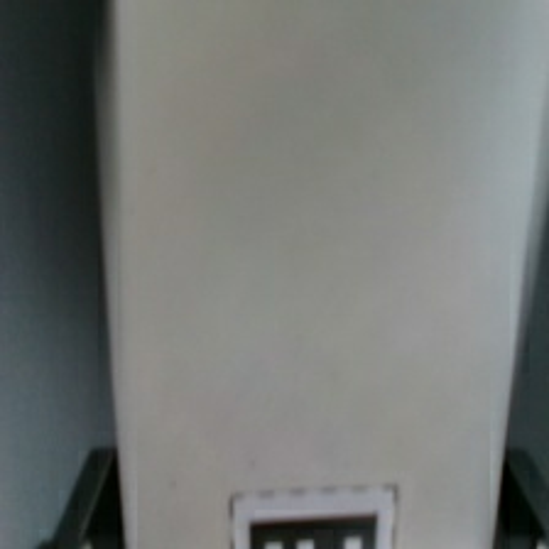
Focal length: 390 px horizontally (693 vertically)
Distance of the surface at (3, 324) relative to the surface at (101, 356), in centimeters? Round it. It's about 2 cm.
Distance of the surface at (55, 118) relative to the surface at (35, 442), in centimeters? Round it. It's about 4 cm.
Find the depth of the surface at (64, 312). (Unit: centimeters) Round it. Roughly 9 cm.
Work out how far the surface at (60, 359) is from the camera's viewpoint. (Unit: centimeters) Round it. 9 cm from the camera.
